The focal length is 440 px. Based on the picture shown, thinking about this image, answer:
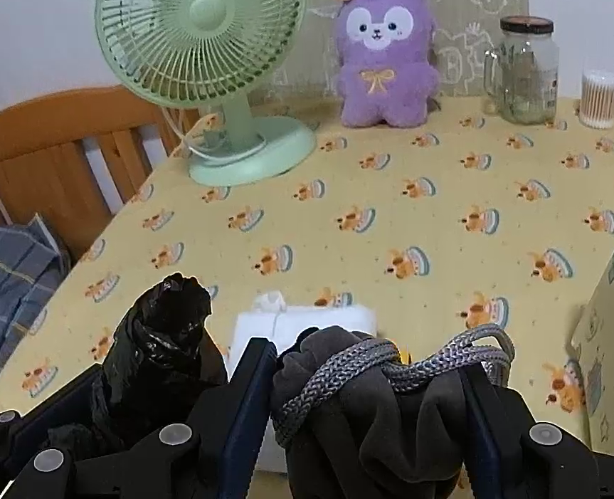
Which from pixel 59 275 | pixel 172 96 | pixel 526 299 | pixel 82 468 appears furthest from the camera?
pixel 59 275

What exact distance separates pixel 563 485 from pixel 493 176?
0.418m

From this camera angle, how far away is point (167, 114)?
701mm

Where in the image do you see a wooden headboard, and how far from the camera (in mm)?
(50, 151), 822 mm

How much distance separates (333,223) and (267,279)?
0.089 m

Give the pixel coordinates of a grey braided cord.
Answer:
(363, 364)

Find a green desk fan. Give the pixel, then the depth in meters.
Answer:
[200, 37], 0.369 meters

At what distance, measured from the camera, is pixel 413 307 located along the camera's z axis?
12.22 inches

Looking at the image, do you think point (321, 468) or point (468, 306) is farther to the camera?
point (468, 306)

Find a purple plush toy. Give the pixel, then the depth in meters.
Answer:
(385, 58), 0.515 meters

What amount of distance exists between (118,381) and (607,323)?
216 millimetres

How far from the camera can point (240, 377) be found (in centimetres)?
10.0

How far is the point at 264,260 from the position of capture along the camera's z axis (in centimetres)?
38.9

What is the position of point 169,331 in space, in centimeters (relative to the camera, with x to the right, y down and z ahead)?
(-3.8, 2.2, 11.6)

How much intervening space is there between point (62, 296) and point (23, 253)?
1.920 ft

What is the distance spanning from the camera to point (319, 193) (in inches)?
18.14

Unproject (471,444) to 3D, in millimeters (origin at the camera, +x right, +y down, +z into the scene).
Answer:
(34, 42, 82)

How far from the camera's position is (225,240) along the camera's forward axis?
0.426 metres

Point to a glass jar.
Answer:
[527,72]

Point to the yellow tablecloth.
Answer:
[435, 193]

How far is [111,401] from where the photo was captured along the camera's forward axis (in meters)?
0.114

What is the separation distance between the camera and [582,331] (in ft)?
0.721

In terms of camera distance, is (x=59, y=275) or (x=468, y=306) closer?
(x=468, y=306)
